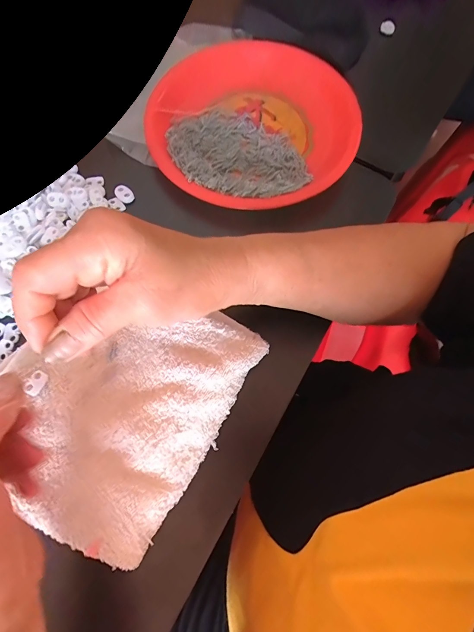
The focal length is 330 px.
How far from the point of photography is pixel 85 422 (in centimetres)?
24.1

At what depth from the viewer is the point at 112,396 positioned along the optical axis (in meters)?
0.251

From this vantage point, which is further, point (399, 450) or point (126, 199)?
point (126, 199)

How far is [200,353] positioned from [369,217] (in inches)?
13.05

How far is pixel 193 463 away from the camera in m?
0.239

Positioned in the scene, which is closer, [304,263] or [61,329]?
[61,329]

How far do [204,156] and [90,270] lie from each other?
24.8cm

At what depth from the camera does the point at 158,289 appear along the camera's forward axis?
0.166 meters

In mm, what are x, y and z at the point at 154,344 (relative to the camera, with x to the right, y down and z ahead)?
(-68, 24, 269)

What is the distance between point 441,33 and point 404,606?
0.693 metres

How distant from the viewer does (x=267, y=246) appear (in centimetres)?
21.5

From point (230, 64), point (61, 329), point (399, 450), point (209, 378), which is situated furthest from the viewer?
point (230, 64)

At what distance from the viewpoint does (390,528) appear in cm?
17.3

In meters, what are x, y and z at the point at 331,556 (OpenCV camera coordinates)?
(0.055, 0.141, 0.191)

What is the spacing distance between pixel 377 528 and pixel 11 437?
217mm

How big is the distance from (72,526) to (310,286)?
0.229 metres

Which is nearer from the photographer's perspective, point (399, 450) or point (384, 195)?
point (399, 450)

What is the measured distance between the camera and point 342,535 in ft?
0.634

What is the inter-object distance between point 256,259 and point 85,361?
16.2 cm

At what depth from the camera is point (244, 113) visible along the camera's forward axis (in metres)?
0.374

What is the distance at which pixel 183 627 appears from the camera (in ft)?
1.236

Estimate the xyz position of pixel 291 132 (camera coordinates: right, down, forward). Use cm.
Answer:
(6.2, -20.9, 37.1)

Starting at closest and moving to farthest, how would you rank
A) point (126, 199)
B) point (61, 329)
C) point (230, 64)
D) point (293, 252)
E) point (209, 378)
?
point (61, 329) → point (293, 252) → point (209, 378) → point (126, 199) → point (230, 64)
